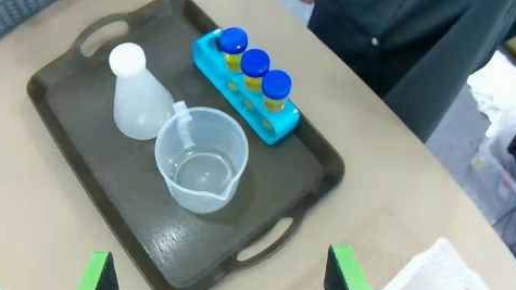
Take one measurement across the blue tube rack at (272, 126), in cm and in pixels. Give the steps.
Actual size ≈ 17.6 cm
Opposite edges: (198, 40), (289, 133)
Size in pixels = √((289 - 198)² + (133 - 40)²) = 130 px
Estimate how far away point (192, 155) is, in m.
0.514
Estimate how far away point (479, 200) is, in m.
1.382
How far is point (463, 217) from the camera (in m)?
0.489
